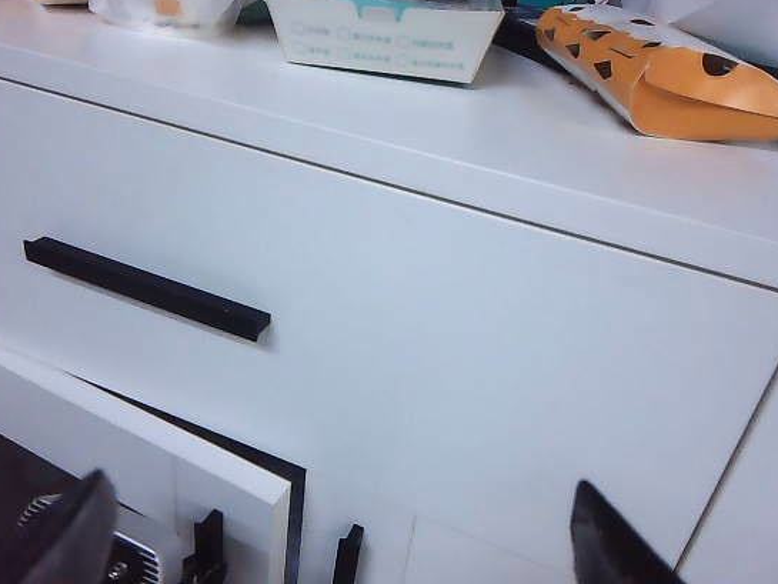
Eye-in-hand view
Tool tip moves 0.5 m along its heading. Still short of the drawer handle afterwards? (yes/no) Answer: No
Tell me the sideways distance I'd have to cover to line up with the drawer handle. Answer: Left: 0.132 m
